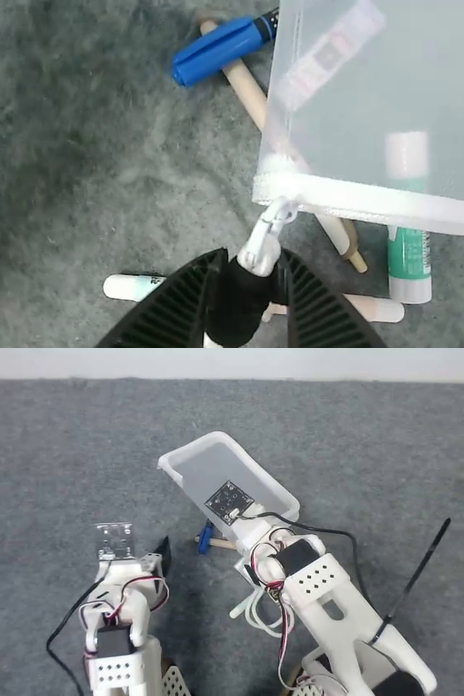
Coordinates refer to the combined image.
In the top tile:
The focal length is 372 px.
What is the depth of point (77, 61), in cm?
17.5
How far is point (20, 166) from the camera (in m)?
0.17
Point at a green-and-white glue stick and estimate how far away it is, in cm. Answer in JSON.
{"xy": [409, 268], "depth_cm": 17.8}
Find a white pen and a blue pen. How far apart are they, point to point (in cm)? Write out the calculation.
White pen: pixel (136, 287), depth ≈ 17.5 cm
Blue pen: pixel (223, 50), depth ≈ 17.3 cm
Offset in the image plane ≈ 11.8 cm
Depth offset = 17.5 - 17.3 = 0.2 cm
Distance = sqrt(offset in the image plane^2 + depth offset^2) = sqrt(11.8^2 + 0.2^2) = 11.8 cm
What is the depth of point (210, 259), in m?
0.12
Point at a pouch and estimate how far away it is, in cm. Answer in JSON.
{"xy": [388, 91], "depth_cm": 18.4}
